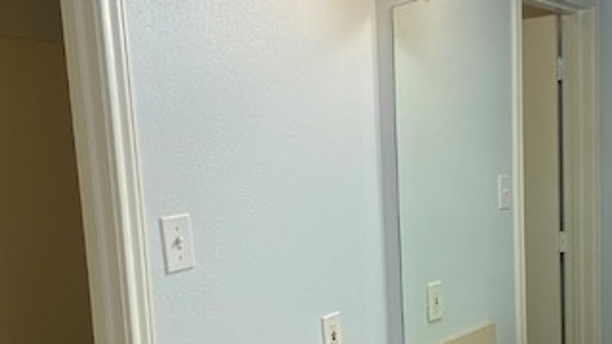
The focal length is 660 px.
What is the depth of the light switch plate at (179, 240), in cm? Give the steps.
Opposite edges: (174, 214), (181, 273)
True span ≈ 11.8 cm
Apparent span = √((181 − 174)² + (273 − 214)²) = 59 px
Depth = focal length × true span / apparent span = 660 × 11.8 / 59 = 132.0 cm
